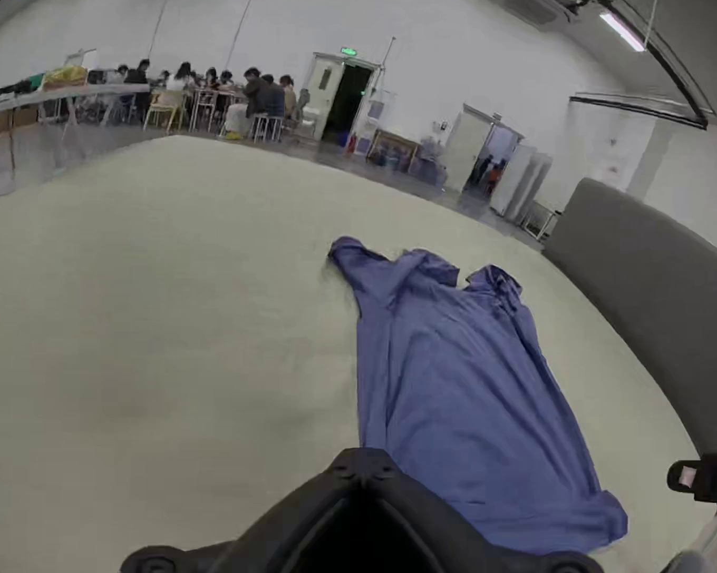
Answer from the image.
Does the camera see pixel (504, 262) at a greater distance than pixel (201, 343)?
yes

How far away from the viewer does pixel (346, 141) sit, in centimeters? No need to be exact. Spell it out.
six hundred ninety-five centimetres

Pixel (554, 235) is how far from the camera, in centimeters? No need to be exact. Spell it out.
one hundred thirty-seven centimetres

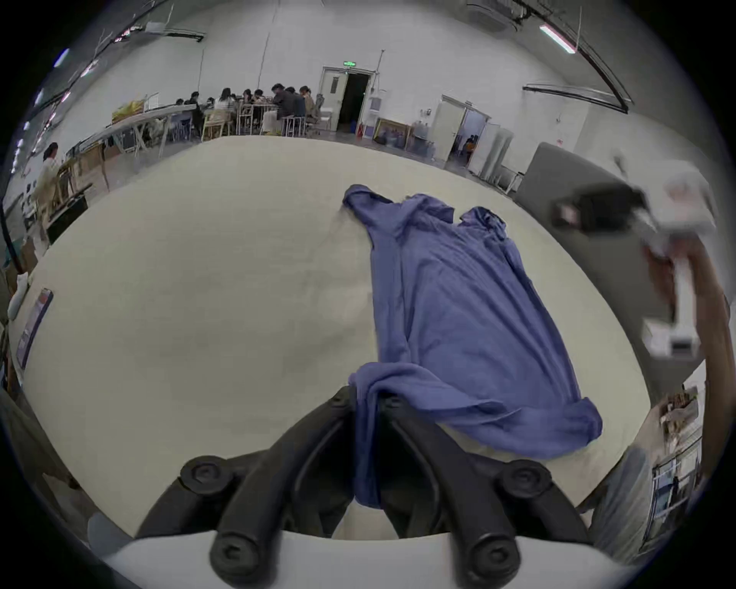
Does the camera see pixel (281, 212) at a greater distance than pixel (530, 269)?
no

How far away from the viewer does pixel (511, 370) sit, in centimeters? No need to be exact. Spell it out.
twenty-three centimetres

Pixel (208, 240) is how far from the camera, in centimeters? No need to be exact. Spell it out.
twenty-six centimetres

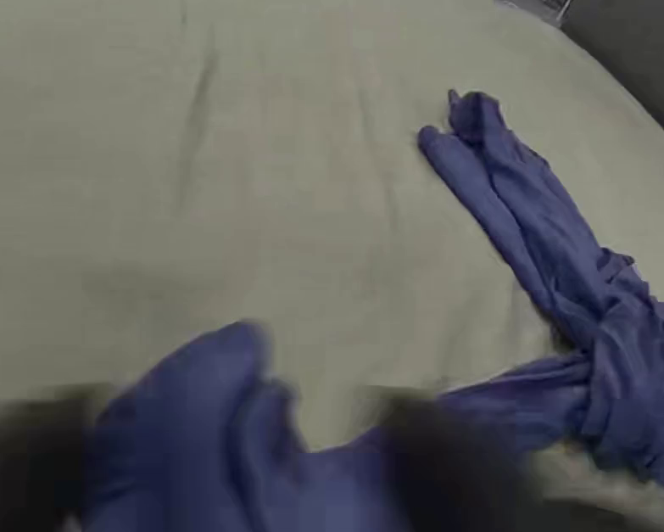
Does the camera see pixel (450, 75) at a greater distance than pixel (80, 266)?
yes

How far away from the viewer does pixel (24, 166) sit, in centimeters? No need to be exact. Spell it out.
twenty-seven centimetres

Pixel (324, 276) is how far from the camera, in centimeters? No need to be exact. Spell it out.
thirty-one centimetres

